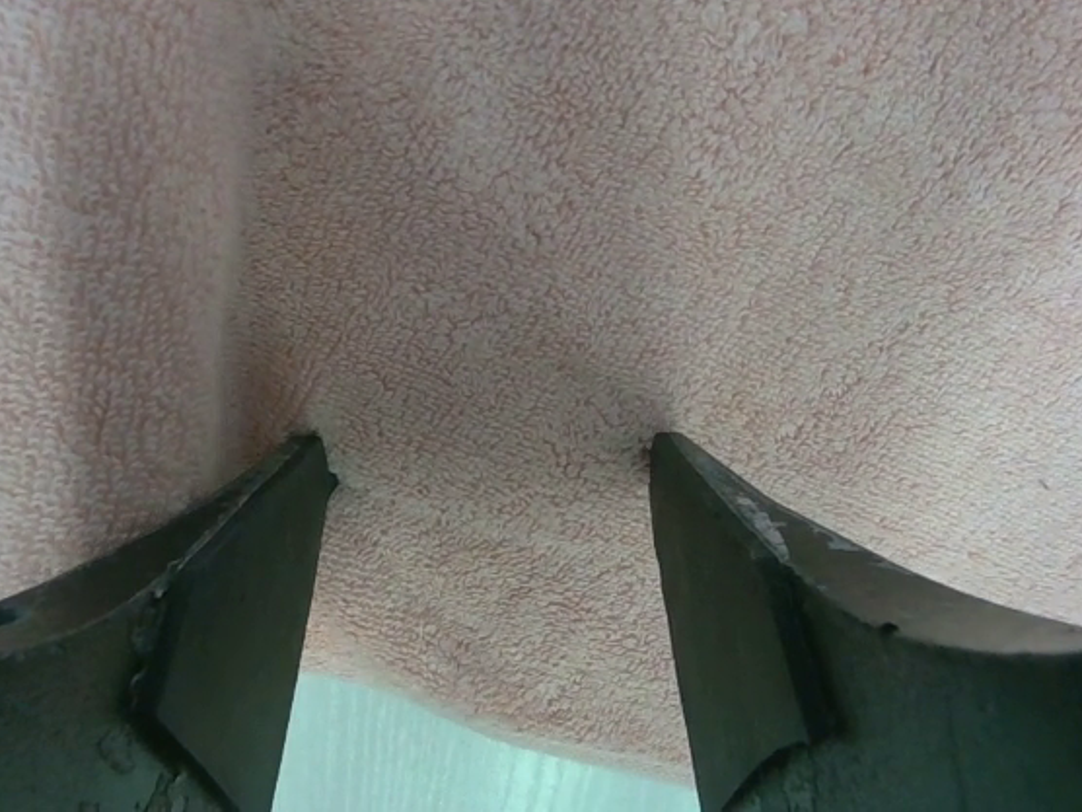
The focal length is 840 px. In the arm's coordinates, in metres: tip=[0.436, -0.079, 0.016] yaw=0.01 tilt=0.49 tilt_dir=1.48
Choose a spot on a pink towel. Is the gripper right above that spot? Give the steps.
Pink towel: at (491, 174)
Spot straight below the gripper: (484, 447)
Error right in the image ~ 0.001 m
Error up in the image ~ 0.050 m
Image right, in the arm's axes = (cos(yaw), sin(yaw)) = (cos(0.01), sin(0.01)) = (1.000, 0.010)
Image up, in the arm's axes = (-sin(yaw), cos(yaw)) = (-0.010, 1.000)
Move = error right * image right + error up * image up = 0.001 * (1.000, 0.010) + 0.050 * (-0.010, 1.000) = (0.001, 0.050) m
Goal = tip + move = (0.436, -0.079) + (0.001, 0.050) = (0.437, -0.029) m
Distance to move = sqrt(0.001**2 + 0.050**2) = 0.050 m
Lined up (within 0.02 m)? 0.050 >= 0.02, so no
